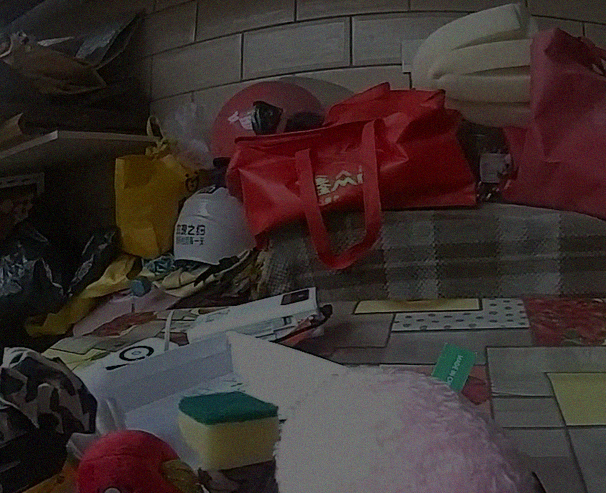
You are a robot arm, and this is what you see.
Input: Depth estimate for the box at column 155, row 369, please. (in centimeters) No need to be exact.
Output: Approx. 40 cm.
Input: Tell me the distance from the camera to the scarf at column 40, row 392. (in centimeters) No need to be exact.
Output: Approx. 15 cm.
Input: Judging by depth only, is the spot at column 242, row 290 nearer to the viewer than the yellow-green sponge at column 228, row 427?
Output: No.
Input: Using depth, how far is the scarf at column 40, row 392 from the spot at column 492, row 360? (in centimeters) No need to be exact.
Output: Approx. 39 cm.
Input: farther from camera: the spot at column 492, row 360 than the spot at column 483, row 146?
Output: No.
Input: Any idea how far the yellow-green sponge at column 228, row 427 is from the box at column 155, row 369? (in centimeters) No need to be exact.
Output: Approx. 22 cm.
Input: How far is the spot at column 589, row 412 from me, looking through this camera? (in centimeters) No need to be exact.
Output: Approx. 29 cm.
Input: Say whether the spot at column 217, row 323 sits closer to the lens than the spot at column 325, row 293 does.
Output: Yes.
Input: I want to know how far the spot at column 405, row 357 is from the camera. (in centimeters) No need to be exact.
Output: Approx. 46 cm.
